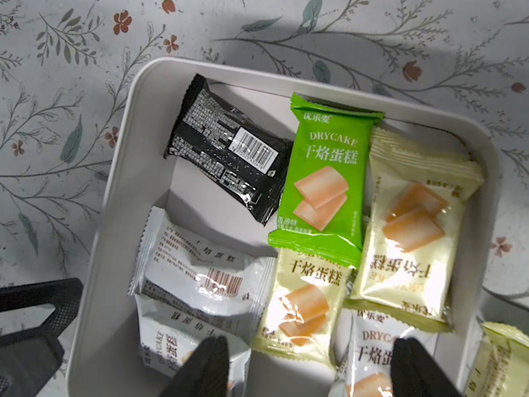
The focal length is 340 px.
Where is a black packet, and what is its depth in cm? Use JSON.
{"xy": [231, 156], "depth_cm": 20.8}
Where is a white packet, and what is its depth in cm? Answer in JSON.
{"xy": [368, 369], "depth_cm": 18.3}
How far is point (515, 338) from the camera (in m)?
0.174
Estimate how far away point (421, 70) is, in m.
0.206
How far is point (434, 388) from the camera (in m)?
0.072
